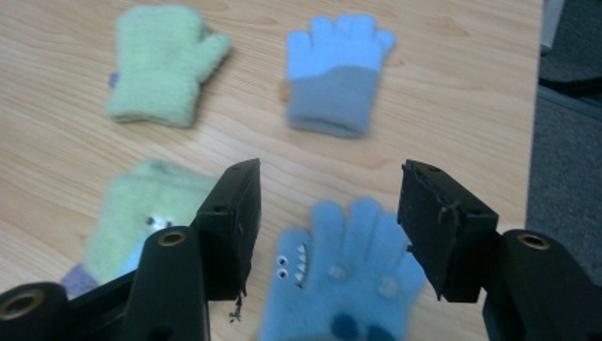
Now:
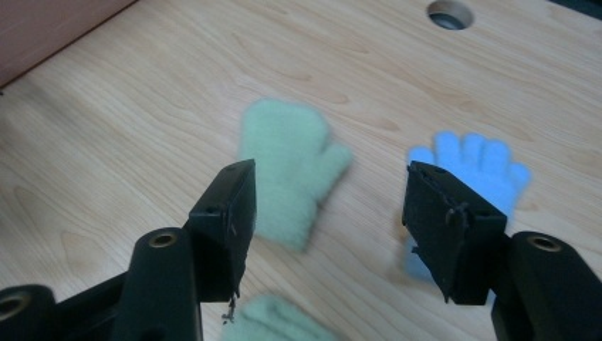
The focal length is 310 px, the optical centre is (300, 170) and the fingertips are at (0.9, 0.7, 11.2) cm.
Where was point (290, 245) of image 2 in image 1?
[173, 115]
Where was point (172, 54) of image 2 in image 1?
out of view
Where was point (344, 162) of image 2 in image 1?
[223, 48]
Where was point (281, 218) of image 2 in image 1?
[162, 95]
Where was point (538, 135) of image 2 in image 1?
[401, 12]
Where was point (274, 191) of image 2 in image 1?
[153, 75]
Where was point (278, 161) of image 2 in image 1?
[155, 51]
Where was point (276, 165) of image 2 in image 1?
[153, 55]
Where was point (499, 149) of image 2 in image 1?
[365, 21]
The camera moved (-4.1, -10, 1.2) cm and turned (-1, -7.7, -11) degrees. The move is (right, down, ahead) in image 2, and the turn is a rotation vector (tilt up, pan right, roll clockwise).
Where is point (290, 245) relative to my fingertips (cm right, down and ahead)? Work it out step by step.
Same point in image 1: (173, 115)
Lens distortion: small
Corrected for the turn = (173, 115) rotated by (1, 7.7, 11) degrees = (231, 93)
Disparity in y = 93 - 245 = -152 px
Pixels from centre = 93 - 170 = -77 px
Depth = (focal length · move down - pixels from centre · move ahead) / disparity = (310 · (-10) - (-77) · 1.2) / (-152) = (-3100 - (-92.4)) / (-152) = -3007.6 / (-152) = 19.8 cm
Right of the camera = (x - centre x) · depth / focal length = (290 - 300) · 19.8 / 310 = -0.6 cm
Down from the camera = (y - centre y) · depth / focal length = (245 - 170) · 19.8 / 310 = 4.8 cm
From the fingertips = (right, down, depth) - fingertips = (-0.6, 4.8, 19.8) - (0.9, 0.7, 11.2) = (-1.5, 4.1, 8.6) cm
If I closed now, would that point be between the fingertips? no
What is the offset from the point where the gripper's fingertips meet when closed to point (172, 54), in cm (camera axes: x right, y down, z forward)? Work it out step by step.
Same point in image 1: out of view, so can't triangulate
Estimated depth ≈ 29.9 cm
Right of the camera ≈ -12.5 cm
Down from the camera ≈ -11.2 cm
From the fingertips = (right, down, depth) - fingertips = (-12.5, -11.2, 29.9) - (0.9, 0.7, 11.2) = (-13.4, -11.9, 18.7) cm
If I closed now, would that point be between the fingertips? no
